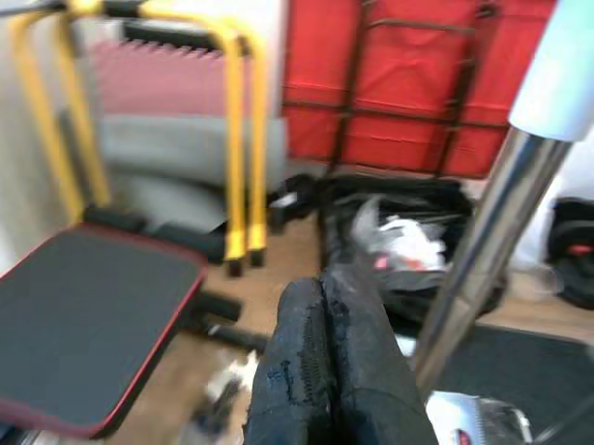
What distance separates the spot at (x=229, y=130) from the camera? 104.7 cm
The spot at (x=389, y=230) from the spot at (x=381, y=343), distance? 104.3 cm
Tell me which of the spot at (x=174, y=48) and the spot at (x=241, y=360) sits nearer to the lens. the spot at (x=241, y=360)
Please verify whether the lens is less than 40 cm from the spot at (x=57, y=143). no
How far does the camera sit from the spot at (x=381, y=343)? 6.9 cm
